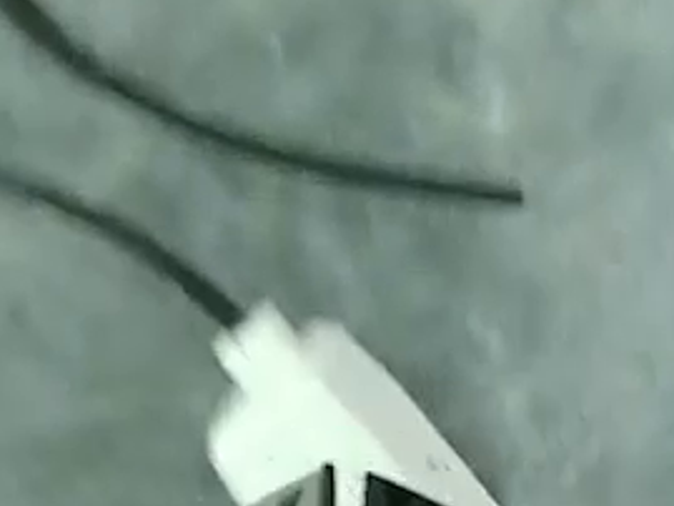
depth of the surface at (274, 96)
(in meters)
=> 0.176 m.
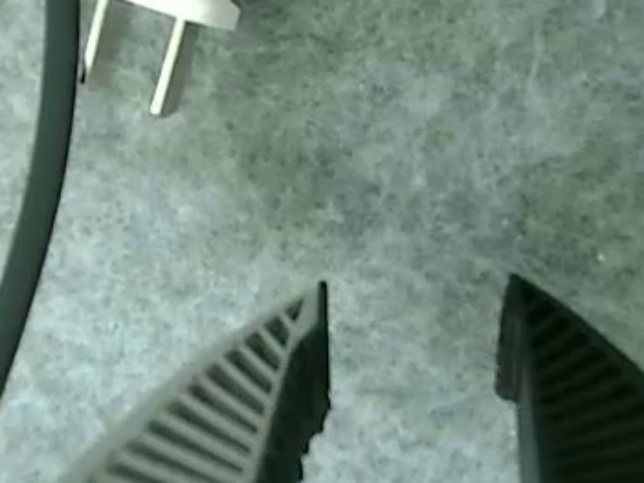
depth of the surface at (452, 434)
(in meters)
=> 0.142 m.
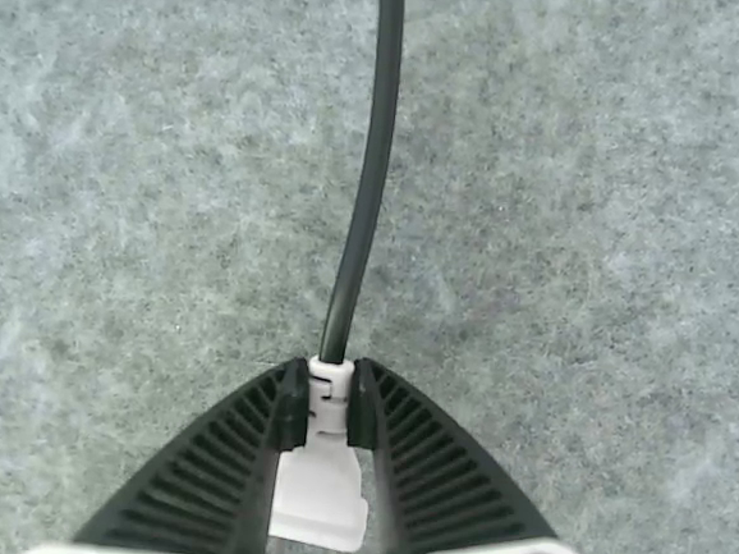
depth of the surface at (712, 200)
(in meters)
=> 0.185 m.
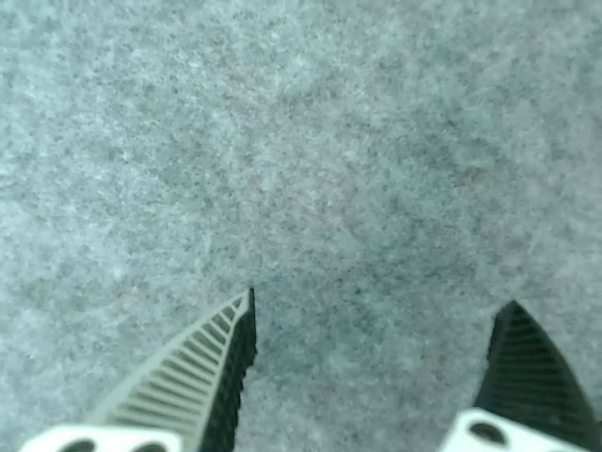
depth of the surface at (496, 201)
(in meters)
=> 0.145 m.
